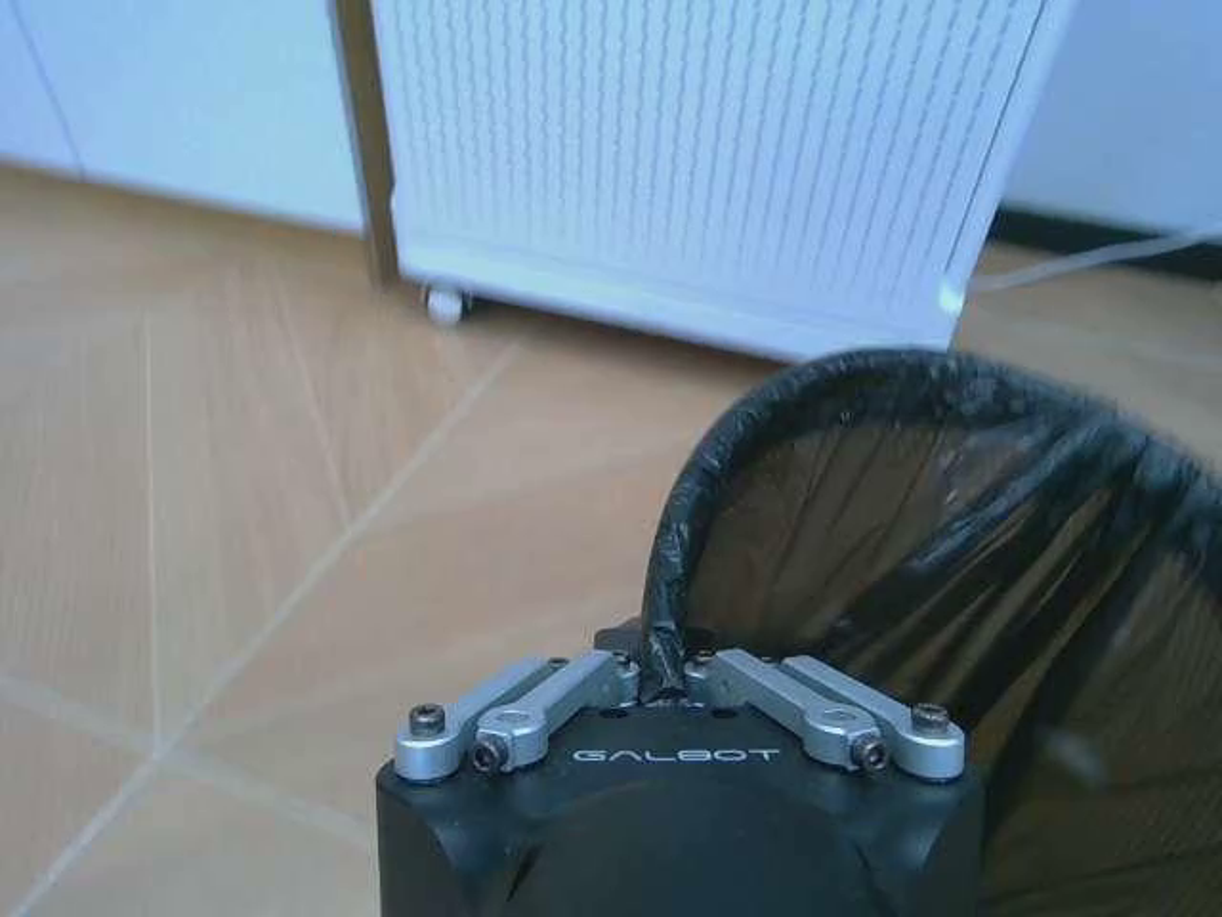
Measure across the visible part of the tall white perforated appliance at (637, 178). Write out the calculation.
Real size ≈ 54.4 cm
Opposite edges: (396, 178), (1003, 178)
Apparent size = 1003 − 396 = 607 px
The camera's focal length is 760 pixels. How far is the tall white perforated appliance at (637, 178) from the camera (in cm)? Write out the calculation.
Depth = focal length × real size / apparent size = 760 × 54.4 / 607 = 68.1 cm
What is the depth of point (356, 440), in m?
0.685
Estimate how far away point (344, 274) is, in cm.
90.7
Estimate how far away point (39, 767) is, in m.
0.442
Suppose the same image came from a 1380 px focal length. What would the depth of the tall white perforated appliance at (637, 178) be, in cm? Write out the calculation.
Depth = focal length × real size / apparent size = 1380 × 54.4 / 607 = 123.7 cm
